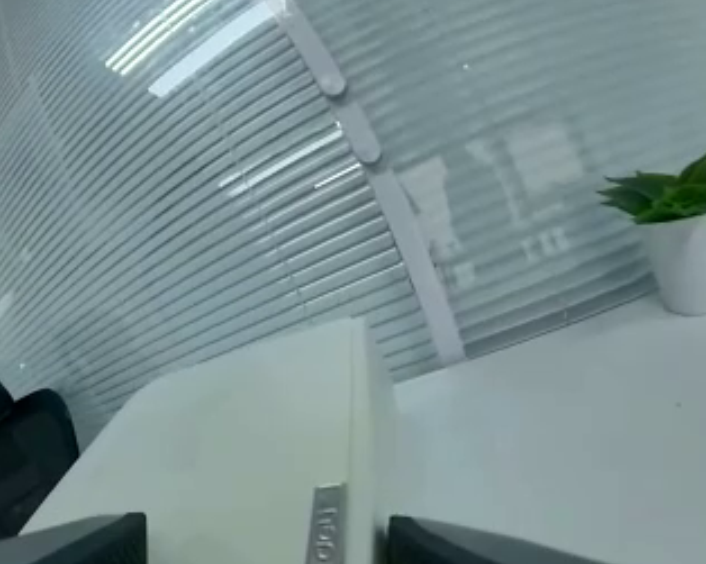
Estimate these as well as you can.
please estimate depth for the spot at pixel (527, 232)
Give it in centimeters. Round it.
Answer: 41 centimeters
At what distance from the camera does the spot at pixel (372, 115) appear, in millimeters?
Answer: 418 millimeters
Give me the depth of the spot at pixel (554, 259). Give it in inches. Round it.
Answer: 16 inches
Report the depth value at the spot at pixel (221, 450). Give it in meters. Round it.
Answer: 0.11 meters
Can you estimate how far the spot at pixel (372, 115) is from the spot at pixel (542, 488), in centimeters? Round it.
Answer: 41 centimeters
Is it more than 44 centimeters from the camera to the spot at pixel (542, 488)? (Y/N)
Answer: N
